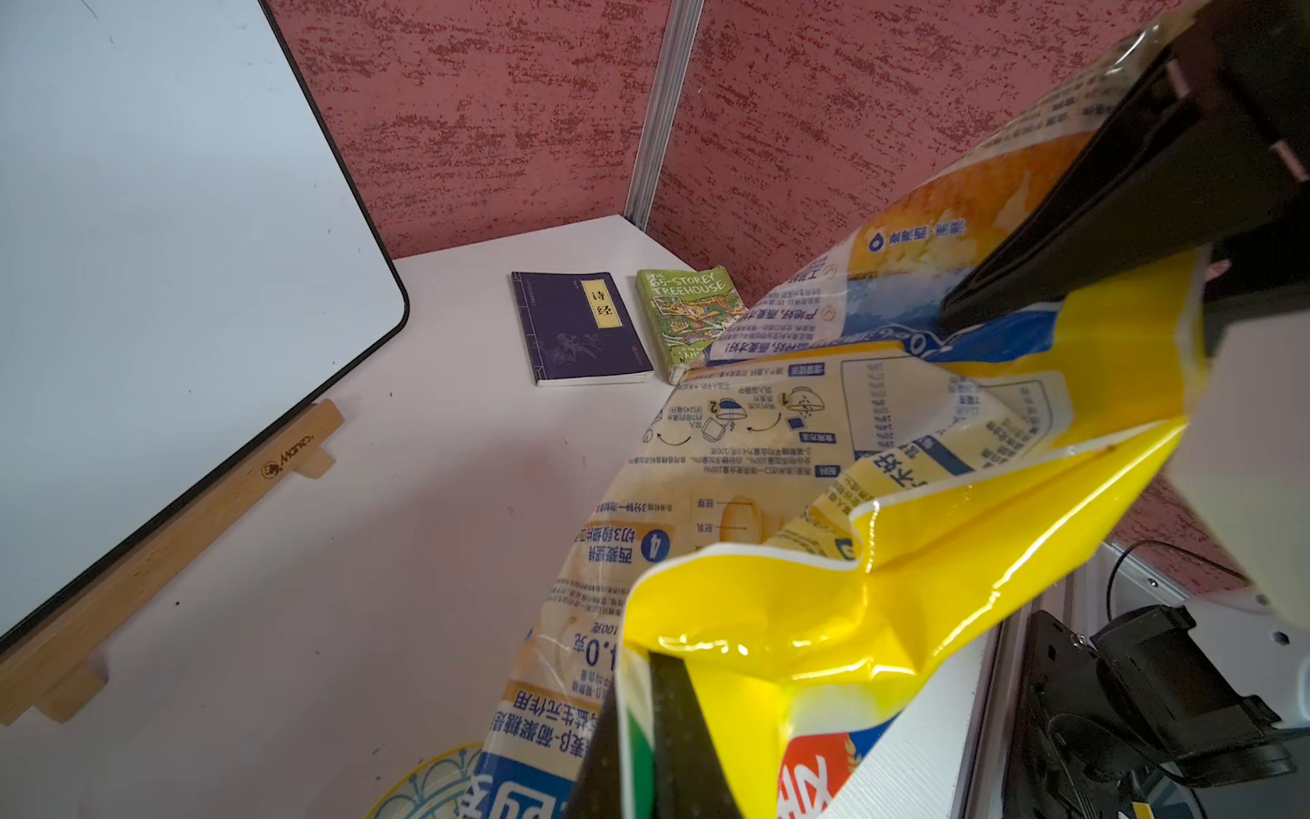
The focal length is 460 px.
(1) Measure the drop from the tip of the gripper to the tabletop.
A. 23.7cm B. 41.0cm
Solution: A
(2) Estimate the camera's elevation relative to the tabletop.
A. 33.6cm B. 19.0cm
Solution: A
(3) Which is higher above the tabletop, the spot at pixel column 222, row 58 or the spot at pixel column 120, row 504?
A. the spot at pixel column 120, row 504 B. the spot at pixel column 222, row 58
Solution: B
